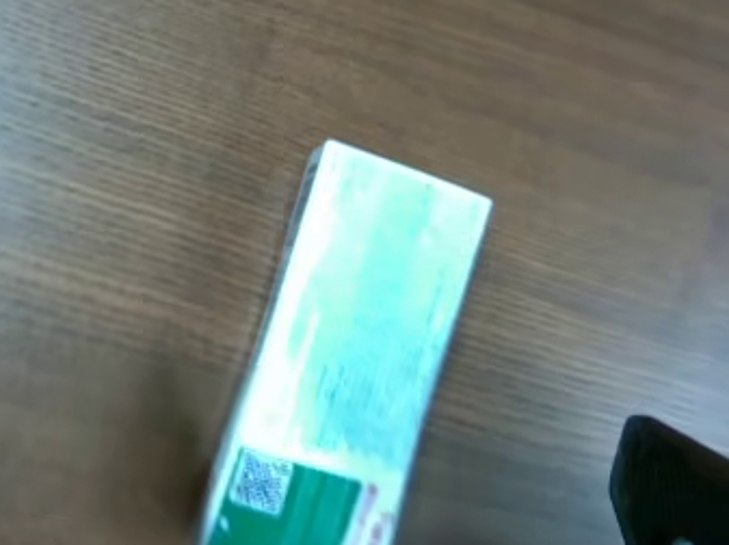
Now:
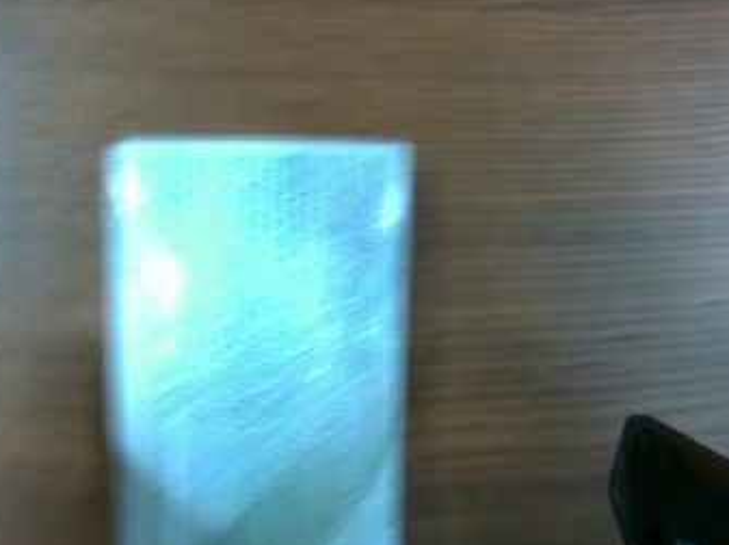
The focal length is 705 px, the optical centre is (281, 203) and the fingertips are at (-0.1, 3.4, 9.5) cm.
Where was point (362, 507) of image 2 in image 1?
[399, 436]
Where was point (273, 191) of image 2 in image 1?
[412, 203]
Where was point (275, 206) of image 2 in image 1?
[410, 213]
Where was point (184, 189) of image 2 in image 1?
[360, 184]
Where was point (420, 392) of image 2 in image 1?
[445, 372]
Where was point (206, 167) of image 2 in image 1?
[377, 173]
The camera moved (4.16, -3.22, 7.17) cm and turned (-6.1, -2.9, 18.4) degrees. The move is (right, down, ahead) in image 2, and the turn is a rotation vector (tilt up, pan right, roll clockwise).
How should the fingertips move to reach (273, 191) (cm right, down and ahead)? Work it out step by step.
In image 1: (412, 203)
Lens distortion: small
With the camera's turn undone = (412, 203) rotated by (6.1, 2.9, -18.4) degrees = (431, 80)
Parallax in x = 431 - 273 = 158 px
Pixels from centre = 431 - 281 = 150 px
Depth = (focal length × move right - pixels from centre × move ahead) / parallax = (705 × 4.16 - 150 × 7.17) / 158 = (2932.8 - 1075.5) / 158 = 1857.3 / 158 = 11.8 cm
Right of the camera = (x - centre x) × depth / focal length = (273 - 281) × 11.8 / 705 = -0.1 cm
Down from the camera = (y - centre y) × depth / focal length = (191 - 203) × 11.8 / 705 = -0.2 cm
Offset = (right, down, depth) - fingertips = (-0.1, -0.2, 11.8) - (-0.1, 3.4, 9.5) = (0.0, -3.6, 2.3) cm
Between the fingers? no
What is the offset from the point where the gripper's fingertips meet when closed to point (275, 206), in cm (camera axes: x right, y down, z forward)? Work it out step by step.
In image 1: (410, 213)
Lens distortion: small
With the camera's turn undone = (410, 213) rotated by (6.1, 2.9, -18.4) degrees = (432, 91)
Parallax in x = 432 - 275 = 157 px
Pixels from centre = 432 - 281 = 151 px
Depth = (focal length × move right - pixels from centre × move ahead) / parallax = (705 × 4.16 - 151 × 7.17) / 157 = (2932.8 - 1082.67) / 157 = 1850.13 / 157 = 11.8 cm
Right of the camera = (x - centre x) × depth / focal length = (275 - 281) × 11.8 / 705 = -0.1 cm
Down from the camera = (y - centre y) × depth / focal length = (206 - 203) × 11.8 / 705 = 0.1 cm
Offset = (right, down, depth) - fingertips = (-0.1, 0.1, 11.8) - (-0.1, 3.4, 9.5) = (0.0, -3.3, 2.3) cm
Between the fingers? no
